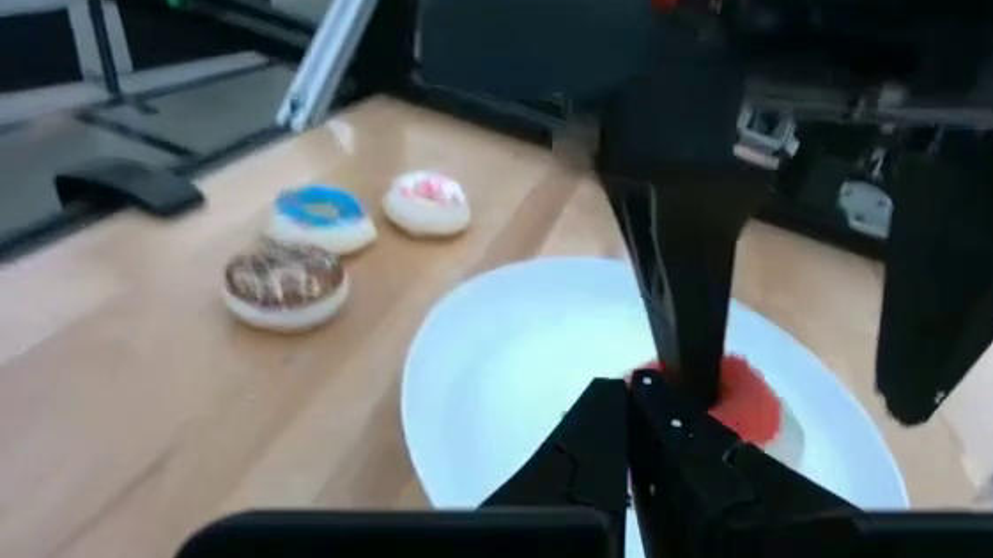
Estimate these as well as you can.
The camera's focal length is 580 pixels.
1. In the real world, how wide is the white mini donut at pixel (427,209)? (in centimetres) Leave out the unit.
4.7
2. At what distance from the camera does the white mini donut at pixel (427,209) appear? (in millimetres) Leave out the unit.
320
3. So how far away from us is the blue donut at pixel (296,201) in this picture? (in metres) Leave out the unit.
0.281
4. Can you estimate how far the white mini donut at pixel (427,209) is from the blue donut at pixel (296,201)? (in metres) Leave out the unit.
0.068
